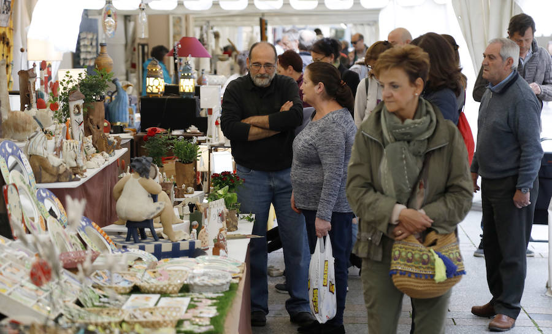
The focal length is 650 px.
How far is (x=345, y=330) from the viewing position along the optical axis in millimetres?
3805

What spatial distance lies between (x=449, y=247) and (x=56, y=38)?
6.84 m

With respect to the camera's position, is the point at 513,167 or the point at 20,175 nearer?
the point at 20,175

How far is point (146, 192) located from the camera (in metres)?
2.86

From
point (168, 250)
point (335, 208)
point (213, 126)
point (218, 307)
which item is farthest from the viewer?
point (213, 126)

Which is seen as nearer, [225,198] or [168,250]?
[168,250]

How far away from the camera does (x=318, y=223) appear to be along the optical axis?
327 centimetres

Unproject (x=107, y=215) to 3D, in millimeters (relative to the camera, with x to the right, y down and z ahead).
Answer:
(-918, 262, 3555)

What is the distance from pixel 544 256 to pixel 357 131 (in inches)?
140

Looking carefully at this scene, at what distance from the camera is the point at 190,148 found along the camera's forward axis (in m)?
4.23

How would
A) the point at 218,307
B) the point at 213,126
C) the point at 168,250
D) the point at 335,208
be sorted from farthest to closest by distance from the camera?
the point at 213,126 → the point at 335,208 → the point at 168,250 → the point at 218,307

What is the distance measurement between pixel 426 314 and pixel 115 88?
5.31 meters

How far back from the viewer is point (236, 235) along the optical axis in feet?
11.4

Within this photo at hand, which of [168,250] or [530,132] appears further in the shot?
[530,132]

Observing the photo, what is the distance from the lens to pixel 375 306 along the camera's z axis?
7.86 feet

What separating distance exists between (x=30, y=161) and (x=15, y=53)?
5746 mm

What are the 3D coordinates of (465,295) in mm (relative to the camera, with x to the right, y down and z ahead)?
(1283, 868, 4406)

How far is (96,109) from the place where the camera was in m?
3.75

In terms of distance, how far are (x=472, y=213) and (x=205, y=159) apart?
3.20m

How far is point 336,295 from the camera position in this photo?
11.6 ft

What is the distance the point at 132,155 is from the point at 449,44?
4.14 metres

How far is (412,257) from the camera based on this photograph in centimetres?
224

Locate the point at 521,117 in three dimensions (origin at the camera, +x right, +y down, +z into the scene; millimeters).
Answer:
(1321, -266, 3508)
